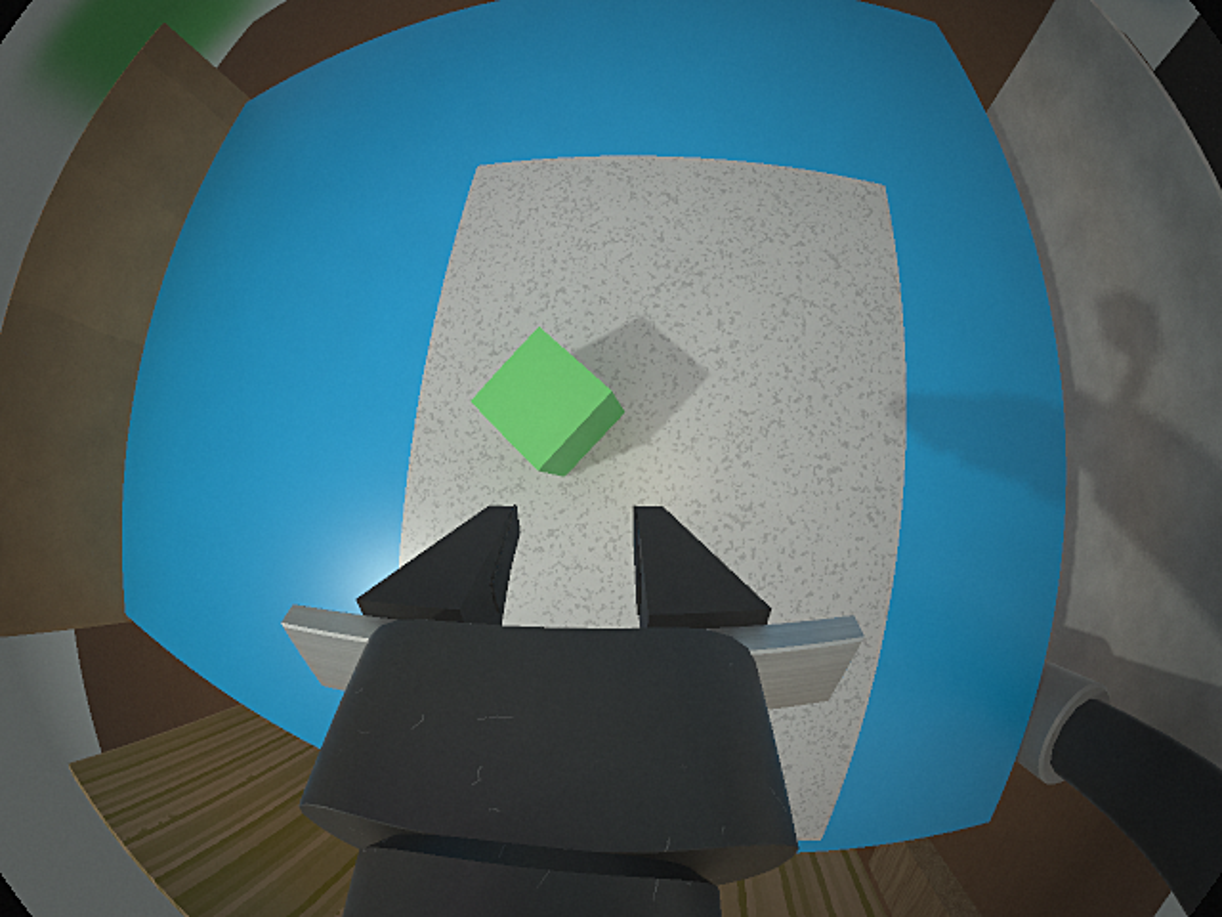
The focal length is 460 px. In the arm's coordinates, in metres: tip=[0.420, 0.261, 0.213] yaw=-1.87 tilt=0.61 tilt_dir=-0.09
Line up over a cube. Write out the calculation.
Cube: at (548, 405)
Spot straight below the gripper: (636, 509)
Gap right in the image ~ -0.038 m
Gap up in the image ~ 0.051 m
Image right, in the arm's axes = (cos(yaw), sin(yaw)) = (cos(-1.87), sin(-1.87)) = (-0.295, -0.956)
Image up, in the arm's axes = (-sin(yaw), cos(yaw)) = (0.956, -0.295)
Move = gap right * image right + gap up * image up = -0.038 * (-0.295, -0.956) + 0.051 * (0.956, -0.295) = (0.060, 0.021) m
New position = tip + move = (0.420, 0.261) + (0.060, 0.021) = (0.480, 0.282) m
Distance to move = sqrt(0.060**2 + 0.021**2) = 0.064 m
Lined up before the move (within 0.02 m)? 0.064 >= 0.02, so no
